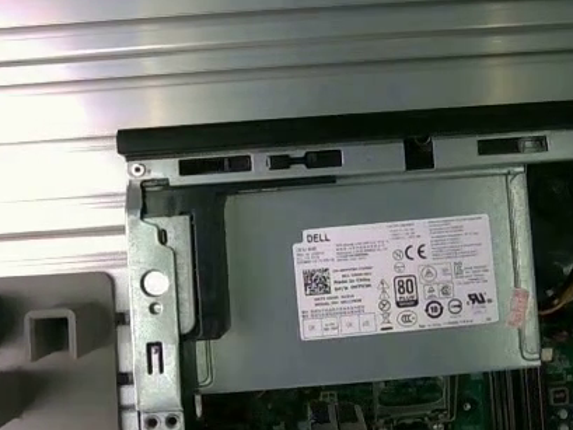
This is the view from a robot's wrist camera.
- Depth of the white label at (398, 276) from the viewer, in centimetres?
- 21.4cm
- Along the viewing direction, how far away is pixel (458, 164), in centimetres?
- 20.7cm
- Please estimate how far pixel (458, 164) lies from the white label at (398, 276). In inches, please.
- 1.9in
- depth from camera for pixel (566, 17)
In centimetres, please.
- 38.1cm
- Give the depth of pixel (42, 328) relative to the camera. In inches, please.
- 13.2in
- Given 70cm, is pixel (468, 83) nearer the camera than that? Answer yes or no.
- yes
